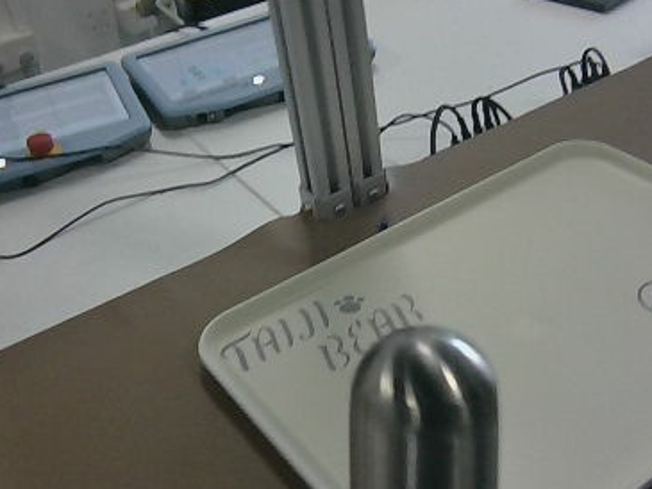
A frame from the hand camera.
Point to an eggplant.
I don't see an eggplant.
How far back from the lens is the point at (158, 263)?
83.4cm or so.
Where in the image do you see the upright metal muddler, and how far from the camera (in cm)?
(422, 484), 11.0cm
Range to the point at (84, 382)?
57.8cm, roughly.
